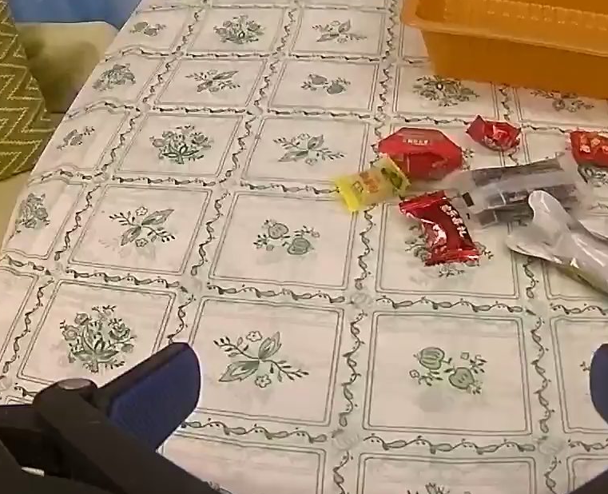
* **distance between the surface at (521, 316) and the surface at (334, 330):** 11 centimetres.
* **distance between the surface at (207, 466) and the surface at (550, 238):** 23 centimetres.
* **distance between the surface at (494, 206) and the surface at (606, 441):** 16 centimetres.
* **further back: the surface at (207, 466) or the surface at (550, 238):** The surface at (550, 238).
* **the surface at (521, 316)/the surface at (606, 441) farther from lens:** The surface at (521, 316).
* **the surface at (494, 206) depth from viewpoint:** 35 centimetres.
* **the surface at (429, 353) camera range:** 31 centimetres.
